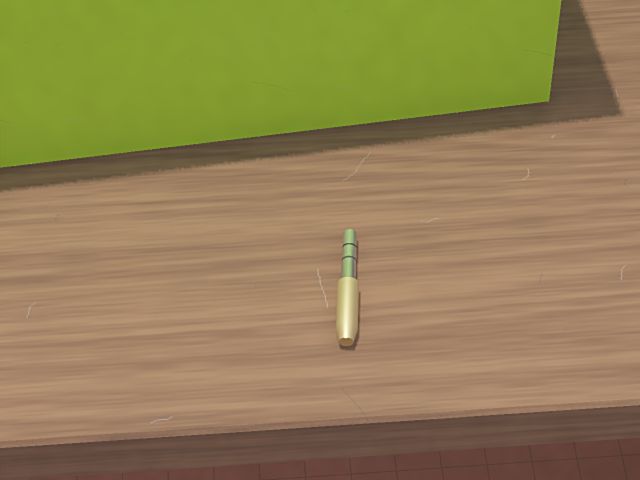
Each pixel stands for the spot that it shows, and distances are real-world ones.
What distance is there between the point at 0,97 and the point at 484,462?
105.8 centimetres

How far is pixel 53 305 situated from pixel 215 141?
4.65 inches

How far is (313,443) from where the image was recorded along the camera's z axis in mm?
802

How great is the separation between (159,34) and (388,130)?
0.127 m

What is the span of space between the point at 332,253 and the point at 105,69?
0.130m

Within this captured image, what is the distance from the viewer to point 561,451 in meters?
1.836

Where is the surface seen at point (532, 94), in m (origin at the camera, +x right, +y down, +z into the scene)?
(0.101, -0.069, 0.907)

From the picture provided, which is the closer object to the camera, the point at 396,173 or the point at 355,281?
the point at 355,281

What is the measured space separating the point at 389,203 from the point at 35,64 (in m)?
0.171

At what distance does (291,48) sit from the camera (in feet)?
2.816

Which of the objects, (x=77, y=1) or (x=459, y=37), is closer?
(x=77, y=1)

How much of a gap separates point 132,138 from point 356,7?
12.4 centimetres

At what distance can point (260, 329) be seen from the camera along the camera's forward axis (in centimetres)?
82.4

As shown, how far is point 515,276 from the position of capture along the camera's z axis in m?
0.843

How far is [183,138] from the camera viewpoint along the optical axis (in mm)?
890

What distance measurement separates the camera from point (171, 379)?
80.7cm

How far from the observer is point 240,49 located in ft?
2.801

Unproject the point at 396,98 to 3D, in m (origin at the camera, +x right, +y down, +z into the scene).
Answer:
(0.036, -0.066, 0.894)

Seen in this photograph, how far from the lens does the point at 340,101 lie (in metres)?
0.889

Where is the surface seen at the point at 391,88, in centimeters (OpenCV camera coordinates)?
(3.3, -7.1, 88.8)
